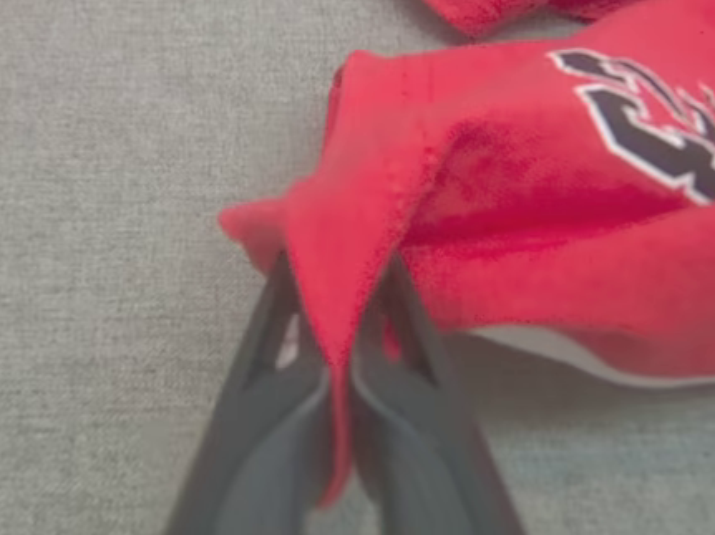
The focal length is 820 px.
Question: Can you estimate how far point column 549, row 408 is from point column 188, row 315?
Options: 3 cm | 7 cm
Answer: 7 cm

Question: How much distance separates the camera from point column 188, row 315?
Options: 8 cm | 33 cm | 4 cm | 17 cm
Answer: 17 cm

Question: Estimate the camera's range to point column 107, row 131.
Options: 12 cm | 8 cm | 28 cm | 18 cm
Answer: 18 cm

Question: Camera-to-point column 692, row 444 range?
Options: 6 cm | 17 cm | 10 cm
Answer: 17 cm

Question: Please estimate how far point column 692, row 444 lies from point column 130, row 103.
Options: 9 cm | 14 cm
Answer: 14 cm

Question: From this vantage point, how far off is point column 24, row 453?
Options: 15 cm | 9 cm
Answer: 15 cm

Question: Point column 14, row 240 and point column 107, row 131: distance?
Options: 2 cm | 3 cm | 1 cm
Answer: 3 cm

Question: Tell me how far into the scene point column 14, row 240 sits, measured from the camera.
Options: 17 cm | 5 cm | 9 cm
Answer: 17 cm

